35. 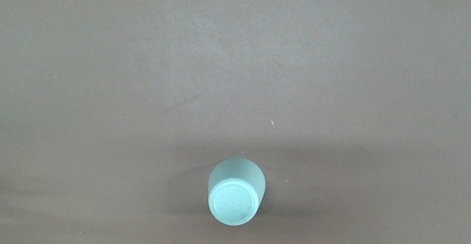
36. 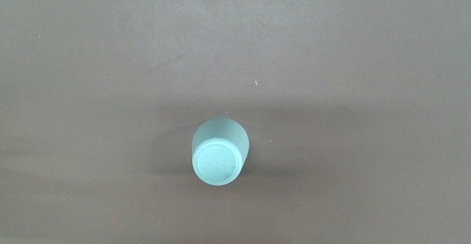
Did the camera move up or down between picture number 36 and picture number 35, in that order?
up
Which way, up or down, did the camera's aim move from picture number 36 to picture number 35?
up
